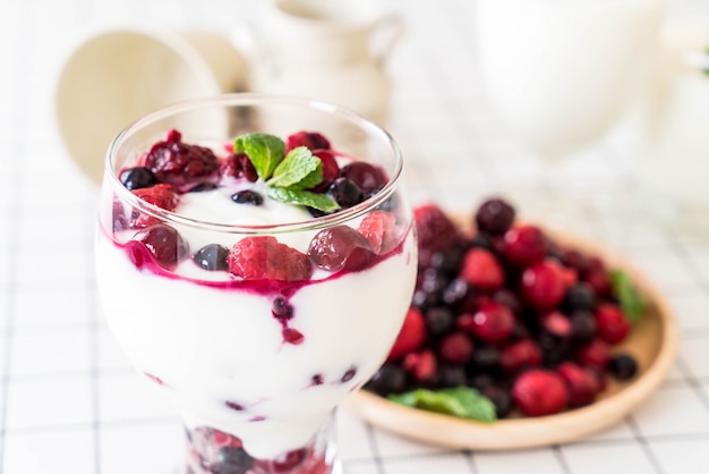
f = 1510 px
1. how long is the raspberry at pixel (267, 260)
[metres] Return JSON.
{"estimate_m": 0.022}
2. Please report the distance between the lens and the white ceramic cup at pixel (137, 83). [metres] Return JSON.
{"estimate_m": 0.683}
3. Let's figure out how wide the white yogurt is. [metres] Return JSON.
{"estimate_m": 0.075}
